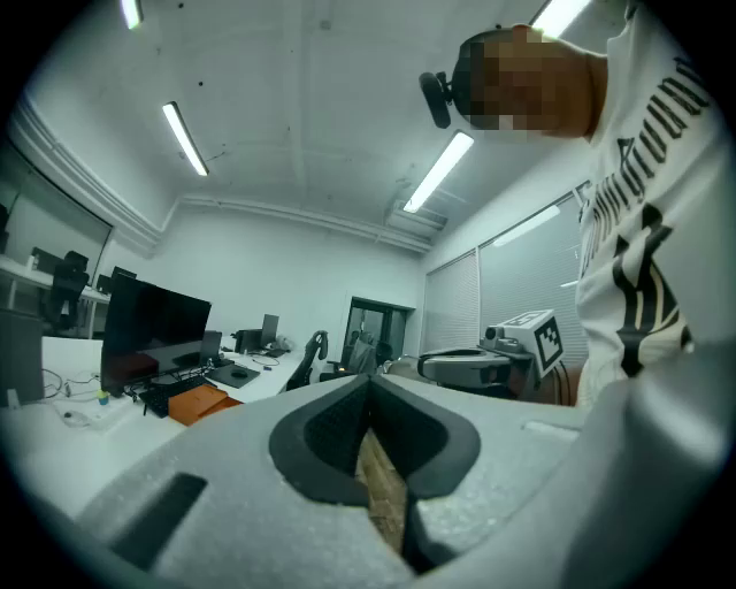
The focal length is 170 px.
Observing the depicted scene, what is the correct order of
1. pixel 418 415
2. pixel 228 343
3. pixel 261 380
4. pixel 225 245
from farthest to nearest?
pixel 225 245, pixel 228 343, pixel 261 380, pixel 418 415

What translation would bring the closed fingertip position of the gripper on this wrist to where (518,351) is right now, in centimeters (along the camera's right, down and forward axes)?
(16.8, 1.8, 5.0)

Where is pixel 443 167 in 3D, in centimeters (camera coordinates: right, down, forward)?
(75.7, -124.5, 145.0)

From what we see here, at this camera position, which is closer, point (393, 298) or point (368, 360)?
point (368, 360)

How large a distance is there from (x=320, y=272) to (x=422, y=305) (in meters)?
1.853

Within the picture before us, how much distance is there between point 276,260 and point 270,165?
63.98 inches

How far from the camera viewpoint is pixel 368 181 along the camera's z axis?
2.571 meters

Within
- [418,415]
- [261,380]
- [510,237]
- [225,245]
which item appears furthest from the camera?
[225,245]

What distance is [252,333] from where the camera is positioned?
168.7 centimetres

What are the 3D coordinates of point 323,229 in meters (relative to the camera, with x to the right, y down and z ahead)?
(-0.815, -1.133, 3.045)

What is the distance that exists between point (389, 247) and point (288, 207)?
194.1cm

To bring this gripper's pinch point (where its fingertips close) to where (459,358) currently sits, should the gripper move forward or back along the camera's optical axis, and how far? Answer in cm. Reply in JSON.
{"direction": "forward", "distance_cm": 6.5}

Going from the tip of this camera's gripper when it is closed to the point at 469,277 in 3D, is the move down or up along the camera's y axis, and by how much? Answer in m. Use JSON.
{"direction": "up", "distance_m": 0.217}

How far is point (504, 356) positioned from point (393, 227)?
10.059 feet

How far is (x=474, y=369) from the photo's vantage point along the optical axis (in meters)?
0.158

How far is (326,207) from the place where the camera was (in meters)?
3.135

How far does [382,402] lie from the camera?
0.091 metres

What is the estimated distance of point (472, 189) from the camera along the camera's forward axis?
2.111 meters

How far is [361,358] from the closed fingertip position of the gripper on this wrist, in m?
2.421

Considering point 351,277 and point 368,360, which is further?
point 351,277

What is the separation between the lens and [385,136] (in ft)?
5.878

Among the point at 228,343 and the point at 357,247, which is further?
the point at 357,247

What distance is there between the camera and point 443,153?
51.53 inches

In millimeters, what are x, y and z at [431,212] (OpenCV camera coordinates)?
(1020, -1261, 2548)

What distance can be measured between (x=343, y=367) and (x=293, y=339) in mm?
907

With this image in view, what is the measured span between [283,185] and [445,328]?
3.623 m

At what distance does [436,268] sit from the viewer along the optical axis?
2715mm
